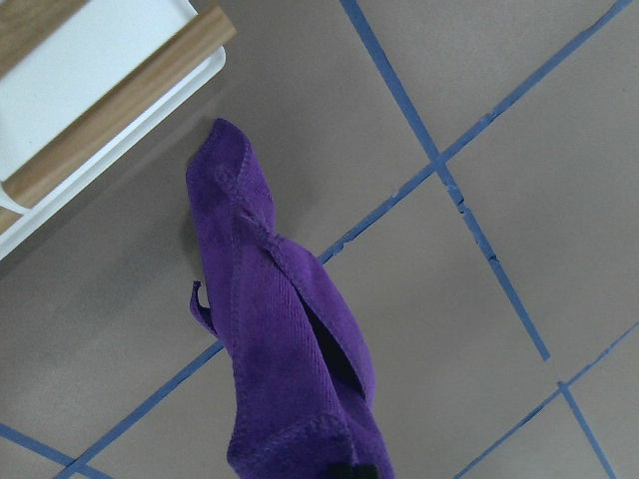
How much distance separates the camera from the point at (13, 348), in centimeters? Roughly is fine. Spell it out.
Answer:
thirty-three centimetres
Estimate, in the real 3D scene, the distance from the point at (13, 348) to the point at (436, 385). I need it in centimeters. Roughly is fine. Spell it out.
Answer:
forty centimetres
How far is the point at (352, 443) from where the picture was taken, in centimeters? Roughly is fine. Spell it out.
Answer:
seventeen centimetres
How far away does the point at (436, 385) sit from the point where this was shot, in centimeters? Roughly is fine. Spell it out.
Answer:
fifty-one centimetres
